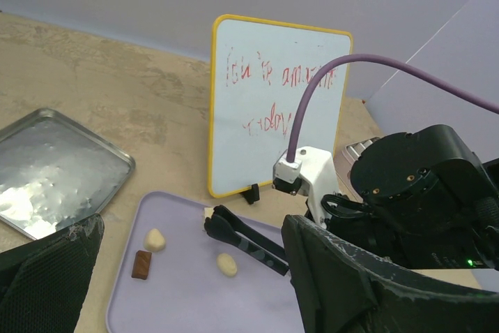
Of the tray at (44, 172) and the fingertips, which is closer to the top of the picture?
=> The tray at (44, 172) is nearer the top of the picture than the fingertips.
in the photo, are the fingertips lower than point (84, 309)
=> No.
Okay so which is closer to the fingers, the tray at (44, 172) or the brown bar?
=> My pick is the brown bar.
